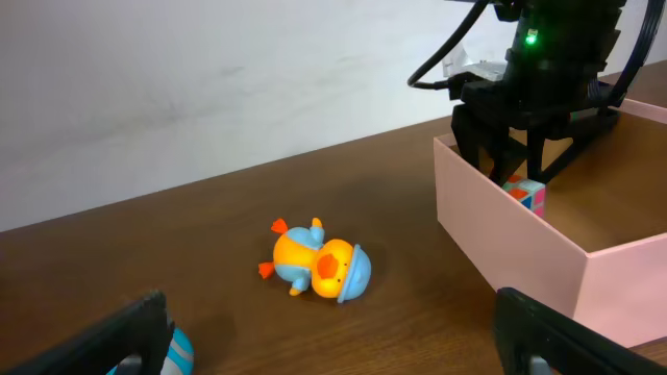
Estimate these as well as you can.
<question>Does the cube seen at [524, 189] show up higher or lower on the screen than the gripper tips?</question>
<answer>Higher.</answer>
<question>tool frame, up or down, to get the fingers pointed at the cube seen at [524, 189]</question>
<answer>Down.</answer>
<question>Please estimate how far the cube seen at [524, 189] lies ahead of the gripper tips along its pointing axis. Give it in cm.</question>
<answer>20.2 cm.</answer>
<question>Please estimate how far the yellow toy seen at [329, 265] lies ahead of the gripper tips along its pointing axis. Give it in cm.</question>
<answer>16.2 cm.</answer>
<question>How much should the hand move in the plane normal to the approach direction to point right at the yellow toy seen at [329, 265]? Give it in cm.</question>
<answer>Left by 0.4 cm and down by 11.5 cm.</answer>
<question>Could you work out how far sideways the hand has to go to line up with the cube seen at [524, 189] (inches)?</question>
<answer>Right by 6.8 in.</answer>
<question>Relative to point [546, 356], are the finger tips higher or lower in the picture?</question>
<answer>Higher.</answer>
